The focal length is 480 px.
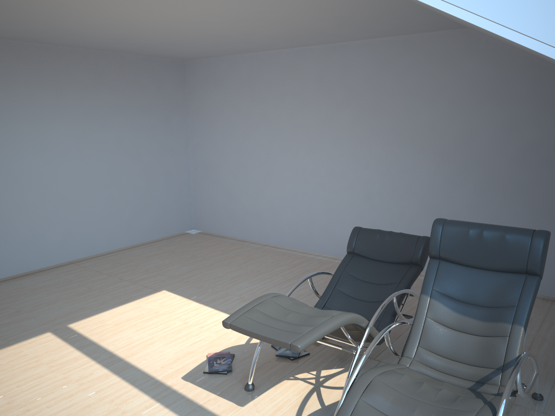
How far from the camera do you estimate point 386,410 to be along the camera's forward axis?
2477 millimetres

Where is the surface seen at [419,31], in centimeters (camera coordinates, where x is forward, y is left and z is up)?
(551, -163, 202)

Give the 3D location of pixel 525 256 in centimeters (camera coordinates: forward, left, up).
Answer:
(307, -159, -31)

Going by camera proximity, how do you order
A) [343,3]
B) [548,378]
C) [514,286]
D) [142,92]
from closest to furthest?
[514,286]
[548,378]
[343,3]
[142,92]

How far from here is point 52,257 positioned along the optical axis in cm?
652

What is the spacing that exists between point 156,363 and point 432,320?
7.31 ft

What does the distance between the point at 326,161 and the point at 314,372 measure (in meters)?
3.50

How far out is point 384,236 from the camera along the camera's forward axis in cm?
436

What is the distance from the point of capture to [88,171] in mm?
6811

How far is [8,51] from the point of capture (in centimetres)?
581

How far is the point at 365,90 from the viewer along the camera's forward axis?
20.2 feet

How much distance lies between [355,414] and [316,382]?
123cm

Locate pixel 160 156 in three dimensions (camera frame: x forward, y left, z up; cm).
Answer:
(779, 190, 83)

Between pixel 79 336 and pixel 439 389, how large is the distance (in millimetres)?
3298

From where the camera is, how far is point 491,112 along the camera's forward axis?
5294 millimetres

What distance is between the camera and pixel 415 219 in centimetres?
601

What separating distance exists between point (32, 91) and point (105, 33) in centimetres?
144

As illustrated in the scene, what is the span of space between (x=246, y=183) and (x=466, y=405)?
5.56 meters

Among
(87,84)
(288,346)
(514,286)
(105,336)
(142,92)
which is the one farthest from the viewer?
(142,92)

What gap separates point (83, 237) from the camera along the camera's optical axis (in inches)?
270

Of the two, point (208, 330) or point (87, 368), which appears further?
point (208, 330)

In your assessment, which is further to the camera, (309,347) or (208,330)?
(208,330)

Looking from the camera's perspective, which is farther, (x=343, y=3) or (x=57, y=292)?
(x=57, y=292)
